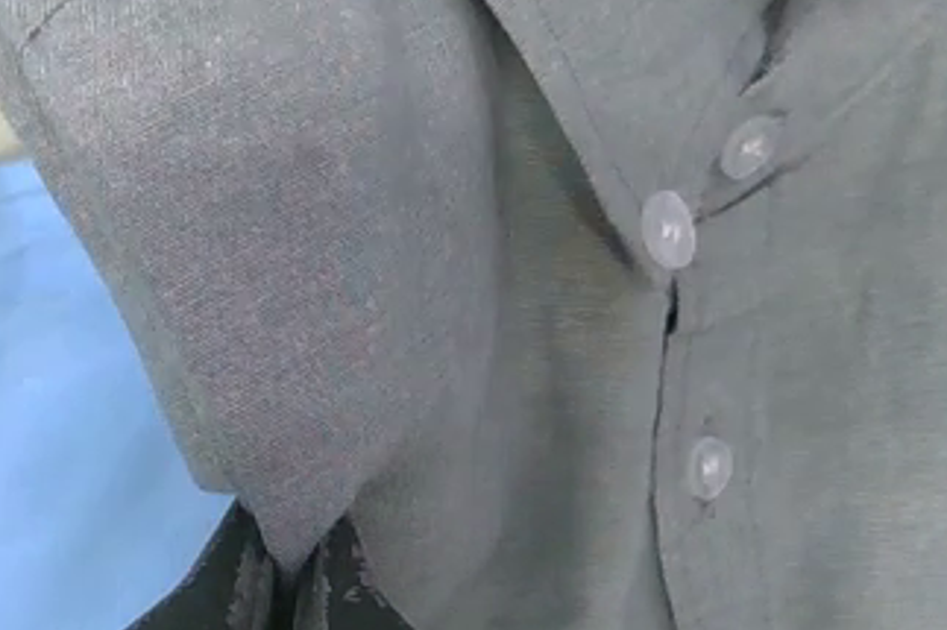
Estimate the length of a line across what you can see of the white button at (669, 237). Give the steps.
Real size ≈ 1.1 cm
Endpoints: (669, 191), (669, 268)
Apparent size = 268 − 191 = 77 px
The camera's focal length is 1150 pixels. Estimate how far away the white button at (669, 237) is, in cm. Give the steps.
Depth = focal length × real size / apparent size = 1150 × 1.1 / 77 = 16.4 cm
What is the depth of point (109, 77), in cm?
11.9
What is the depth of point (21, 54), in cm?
11.7
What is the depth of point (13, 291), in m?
0.29
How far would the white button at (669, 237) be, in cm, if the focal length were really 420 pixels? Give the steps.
Depth = focal length × real size / apparent size = 420 × 1.1 / 77 = 6.0 cm
